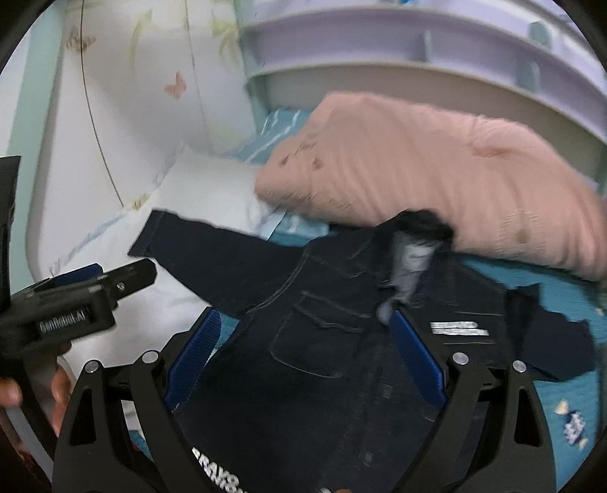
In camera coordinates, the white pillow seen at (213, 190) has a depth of 530 millimeters.
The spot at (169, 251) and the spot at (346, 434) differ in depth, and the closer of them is the spot at (346, 434).
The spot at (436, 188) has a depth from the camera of 396 millimeters.
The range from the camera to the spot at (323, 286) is 409 millimeters.
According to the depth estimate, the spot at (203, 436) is 222 millimeters from the camera.
